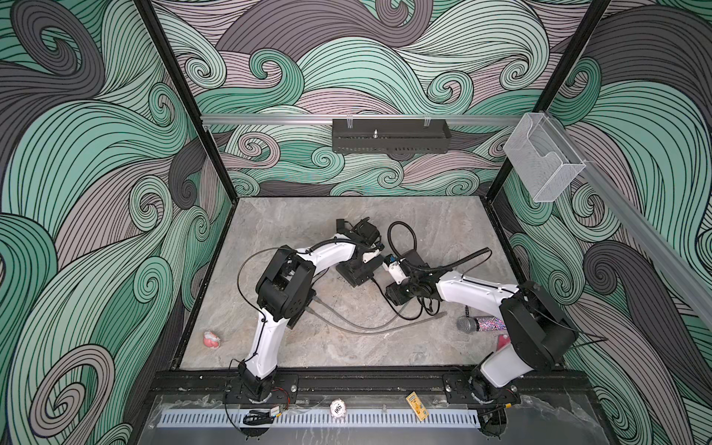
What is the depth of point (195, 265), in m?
0.985
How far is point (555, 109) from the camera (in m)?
0.902
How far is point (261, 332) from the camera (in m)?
0.588
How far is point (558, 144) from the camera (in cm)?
85.6
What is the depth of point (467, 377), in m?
0.761
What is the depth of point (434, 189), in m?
1.266
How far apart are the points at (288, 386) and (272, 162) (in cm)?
83.4
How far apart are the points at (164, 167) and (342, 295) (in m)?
0.697
